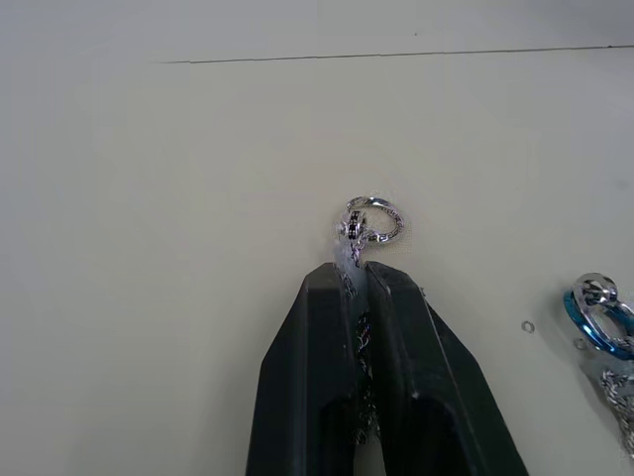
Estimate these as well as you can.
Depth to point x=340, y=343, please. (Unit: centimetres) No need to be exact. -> 7cm
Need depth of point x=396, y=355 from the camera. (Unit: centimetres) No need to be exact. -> 6cm
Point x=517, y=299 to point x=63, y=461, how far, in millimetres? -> 119mm
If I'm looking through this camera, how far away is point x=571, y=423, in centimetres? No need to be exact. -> 9cm
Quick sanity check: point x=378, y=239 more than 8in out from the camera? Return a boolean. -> false
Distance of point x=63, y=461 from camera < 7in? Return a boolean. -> true
